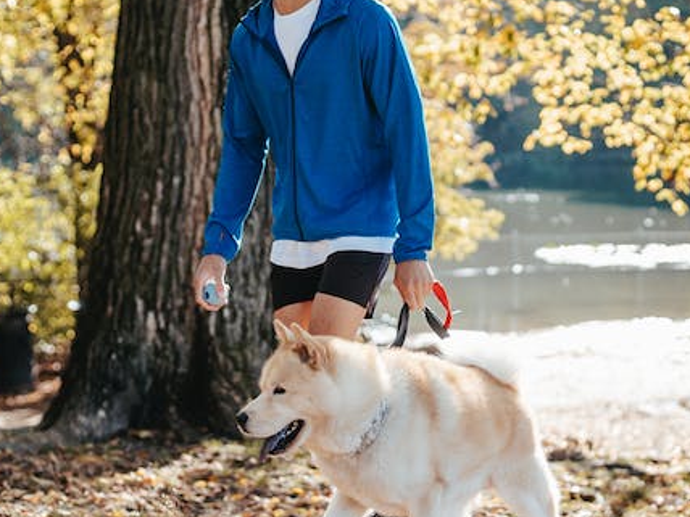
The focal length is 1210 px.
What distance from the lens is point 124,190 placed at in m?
8.04

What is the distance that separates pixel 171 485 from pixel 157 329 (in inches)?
55.2

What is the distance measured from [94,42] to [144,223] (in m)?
8.16

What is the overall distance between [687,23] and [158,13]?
542cm

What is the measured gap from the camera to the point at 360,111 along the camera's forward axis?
3.94m

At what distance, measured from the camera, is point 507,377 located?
4.15 m

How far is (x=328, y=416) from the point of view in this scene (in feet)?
11.7

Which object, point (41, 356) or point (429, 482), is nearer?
point (429, 482)

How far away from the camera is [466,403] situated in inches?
153

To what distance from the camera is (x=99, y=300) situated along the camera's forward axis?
8.20 meters

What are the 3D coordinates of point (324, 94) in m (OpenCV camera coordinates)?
(-0.06, -0.53, 3.92)

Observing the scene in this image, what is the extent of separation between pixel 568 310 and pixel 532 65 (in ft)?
48.7

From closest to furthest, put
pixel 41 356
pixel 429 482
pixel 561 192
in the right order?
pixel 429 482 → pixel 41 356 → pixel 561 192

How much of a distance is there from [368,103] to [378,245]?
1.54ft

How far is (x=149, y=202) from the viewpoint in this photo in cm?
798

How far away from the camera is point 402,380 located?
3.70 meters

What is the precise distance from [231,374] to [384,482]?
470cm

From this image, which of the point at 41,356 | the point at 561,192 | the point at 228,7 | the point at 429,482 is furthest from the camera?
the point at 561,192

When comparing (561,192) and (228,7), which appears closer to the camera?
(228,7)

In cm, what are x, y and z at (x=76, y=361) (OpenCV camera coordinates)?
(-180, 69, 827)

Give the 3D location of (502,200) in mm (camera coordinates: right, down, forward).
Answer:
(7820, -2893, 59705)

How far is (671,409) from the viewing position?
14025 mm

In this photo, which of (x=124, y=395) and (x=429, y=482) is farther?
(x=124, y=395)
